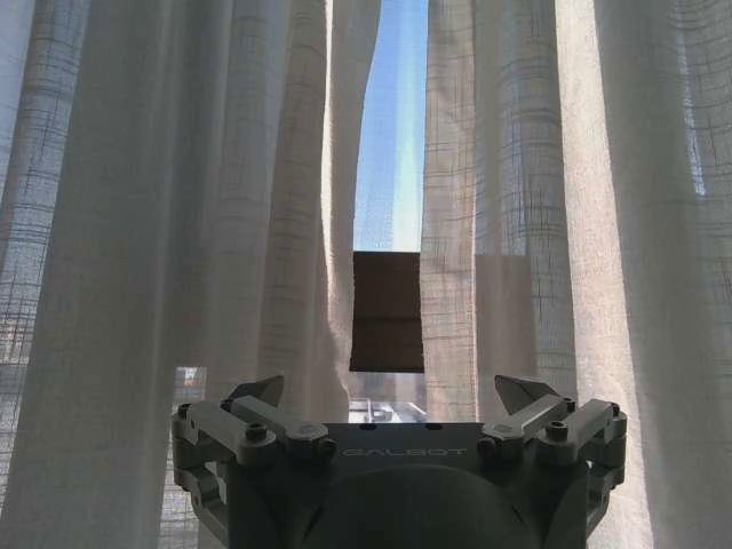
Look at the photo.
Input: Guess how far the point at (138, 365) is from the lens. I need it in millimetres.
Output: Roughly 393 millimetres.
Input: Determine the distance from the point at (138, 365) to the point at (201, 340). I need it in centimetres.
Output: Roughly 5.6 centimetres.
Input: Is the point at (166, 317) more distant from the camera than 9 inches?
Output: Yes.
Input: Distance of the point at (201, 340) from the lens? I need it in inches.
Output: Roughly 16.2 inches.
